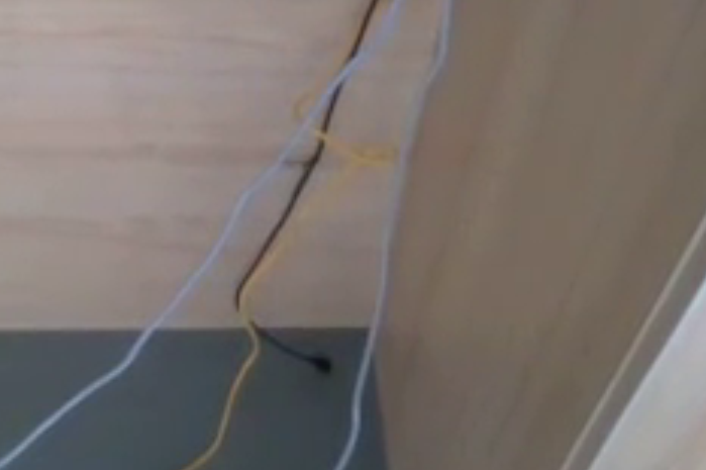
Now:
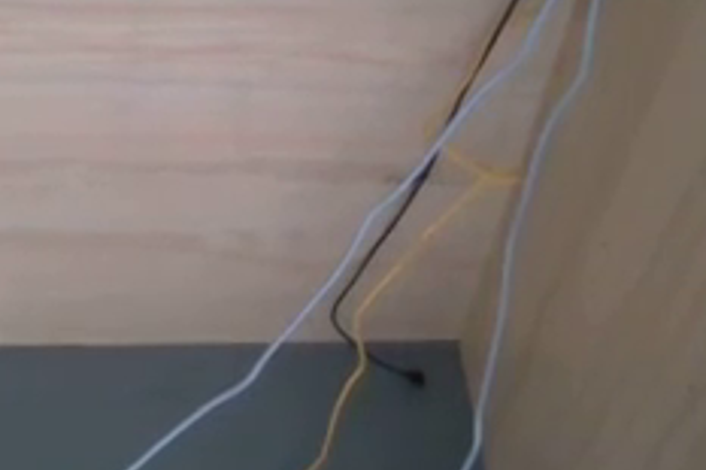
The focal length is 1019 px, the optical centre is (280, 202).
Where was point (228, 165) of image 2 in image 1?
[115, 148]
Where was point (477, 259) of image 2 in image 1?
[376, 244]
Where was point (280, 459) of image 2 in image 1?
[179, 444]
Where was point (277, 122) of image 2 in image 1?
[159, 105]
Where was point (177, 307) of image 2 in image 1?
[81, 292]
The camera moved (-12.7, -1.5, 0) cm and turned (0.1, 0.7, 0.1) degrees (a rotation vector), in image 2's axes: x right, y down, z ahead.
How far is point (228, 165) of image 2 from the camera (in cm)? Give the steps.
In image 1: (115, 148)
Lens distortion: small
Corrected for the turn = (115, 148) rotated by (-0.1, -0.7, -0.1) degrees = (102, 150)
Parallax in x = 102 − 228 = -126 px
Pixels from centre = 102 − 280 = -178 px
Depth = (focal length × move right − pixels from centre × move ahead) ÷ parallax = (1019 × (-12.7) − (-178) × 0) ÷ (-126) = (-12941.3 − 0) ÷ (-126) = -12941.3 ÷ (-126) = 102.7 cm
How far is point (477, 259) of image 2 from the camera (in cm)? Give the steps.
In image 1: (376, 244)
Lens distortion: small
Corrected for the turn = (376, 244) rotated by (-0.1, -0.7, -0.1) degrees = (364, 246)
Parallax in x = 364 − 477 = -113 px
Pixels from centre = 364 − 280 = 84 px
Depth = (focal length × move right − pixels from centre × move ahead) ÷ parallax = (1019 × (-12.7) − 84 × 0) ÷ (-113) = (-12941.3 − 0) ÷ (-113) = -12941.3 ÷ (-113) = 114.5 cm
